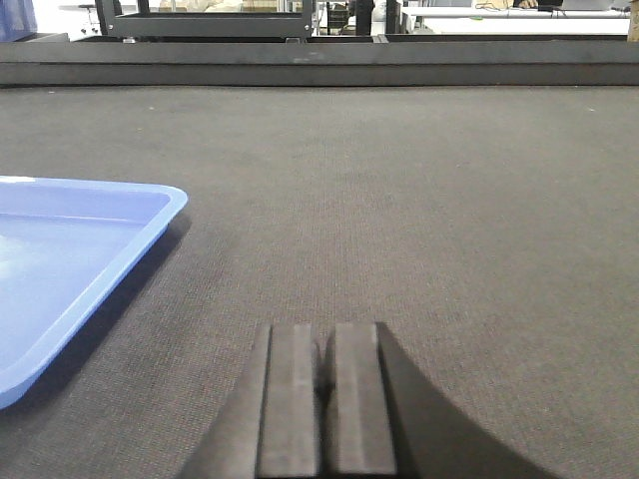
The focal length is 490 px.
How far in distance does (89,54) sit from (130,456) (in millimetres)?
883

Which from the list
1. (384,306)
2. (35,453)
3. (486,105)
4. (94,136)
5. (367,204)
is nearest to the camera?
(35,453)

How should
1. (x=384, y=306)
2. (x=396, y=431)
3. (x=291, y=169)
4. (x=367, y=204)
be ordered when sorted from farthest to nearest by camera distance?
1. (x=291, y=169)
2. (x=367, y=204)
3. (x=384, y=306)
4. (x=396, y=431)

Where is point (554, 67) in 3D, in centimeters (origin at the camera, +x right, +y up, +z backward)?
(42.6, 28.2, -90.0)

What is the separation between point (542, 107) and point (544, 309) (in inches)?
22.10

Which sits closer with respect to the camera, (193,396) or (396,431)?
(396,431)

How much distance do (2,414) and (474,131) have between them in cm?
63.1

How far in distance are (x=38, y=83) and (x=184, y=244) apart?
0.75m

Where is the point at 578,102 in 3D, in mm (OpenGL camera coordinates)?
(426, 199, -818)

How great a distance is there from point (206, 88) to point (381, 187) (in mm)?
558

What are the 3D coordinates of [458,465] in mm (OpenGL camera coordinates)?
(18, -32, -66)

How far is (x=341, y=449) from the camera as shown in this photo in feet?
0.25

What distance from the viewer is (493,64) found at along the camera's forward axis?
0.90 m

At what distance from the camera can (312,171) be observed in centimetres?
57.8

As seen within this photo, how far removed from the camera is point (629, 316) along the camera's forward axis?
12.77 inches

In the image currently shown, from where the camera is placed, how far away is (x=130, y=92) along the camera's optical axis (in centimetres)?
93.3

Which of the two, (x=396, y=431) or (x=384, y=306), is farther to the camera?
(x=384, y=306)

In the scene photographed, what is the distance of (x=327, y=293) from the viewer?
0.36 m

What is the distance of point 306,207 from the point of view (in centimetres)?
49.0

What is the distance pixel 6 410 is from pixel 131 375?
0.06m

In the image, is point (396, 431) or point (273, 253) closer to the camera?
point (396, 431)

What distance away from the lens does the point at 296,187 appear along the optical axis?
0.54 meters

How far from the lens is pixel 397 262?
0.39 meters
